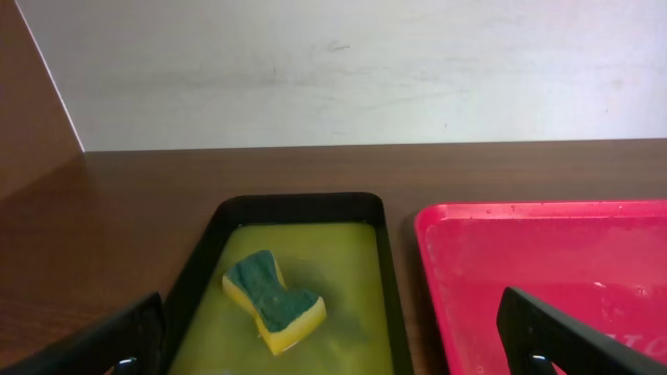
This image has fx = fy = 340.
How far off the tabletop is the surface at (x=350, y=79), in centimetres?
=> Measured up from the tabletop, the surface at (x=350, y=79) is at 11.8 cm.
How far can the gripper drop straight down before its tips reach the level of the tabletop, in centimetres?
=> The fingertips are 16.5 cm off the tabletop.
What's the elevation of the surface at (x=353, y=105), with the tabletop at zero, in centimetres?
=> Measured up from the tabletop, the surface at (x=353, y=105) is at 7.4 cm.
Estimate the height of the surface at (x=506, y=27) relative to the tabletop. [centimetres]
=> Measured up from the tabletop, the surface at (x=506, y=27) is at 18.8 cm.
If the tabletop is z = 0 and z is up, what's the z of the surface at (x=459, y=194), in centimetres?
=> Relative to the tabletop, the height of the surface at (x=459, y=194) is 0.0 cm.
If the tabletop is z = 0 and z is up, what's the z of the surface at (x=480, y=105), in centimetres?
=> The surface at (x=480, y=105) is 6.7 cm above the tabletop.
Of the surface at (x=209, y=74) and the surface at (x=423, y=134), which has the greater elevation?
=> The one that's higher is the surface at (x=209, y=74).
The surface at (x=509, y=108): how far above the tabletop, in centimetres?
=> Relative to the tabletop, the height of the surface at (x=509, y=108) is 6.1 cm.
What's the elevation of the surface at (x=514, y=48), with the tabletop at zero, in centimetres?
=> The surface at (x=514, y=48) is 15.8 cm above the tabletop.
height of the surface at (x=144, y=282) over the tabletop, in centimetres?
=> Relative to the tabletop, the height of the surface at (x=144, y=282) is 0.0 cm.
